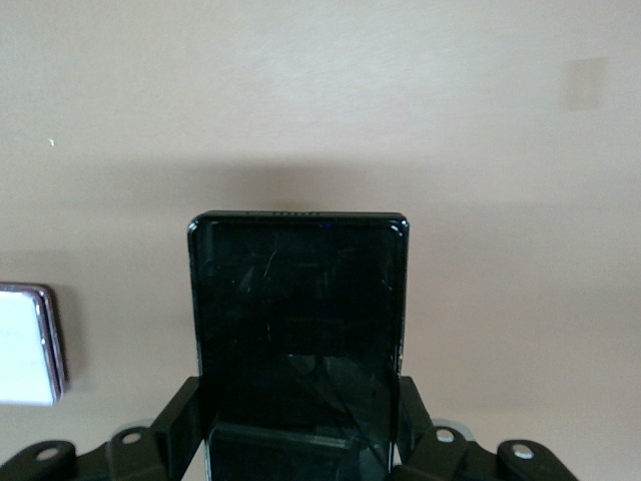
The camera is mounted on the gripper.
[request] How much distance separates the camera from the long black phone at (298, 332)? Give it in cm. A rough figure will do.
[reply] The long black phone at (298, 332) sits about 13 cm away.
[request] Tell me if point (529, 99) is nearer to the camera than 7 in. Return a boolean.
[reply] false
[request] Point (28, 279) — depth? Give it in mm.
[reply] About 260 mm from the camera.
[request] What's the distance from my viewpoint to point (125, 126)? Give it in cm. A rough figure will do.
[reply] It's 23 cm away.
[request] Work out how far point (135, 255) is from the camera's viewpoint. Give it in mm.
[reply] Estimated at 257 mm.
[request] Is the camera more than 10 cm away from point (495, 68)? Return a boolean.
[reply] true
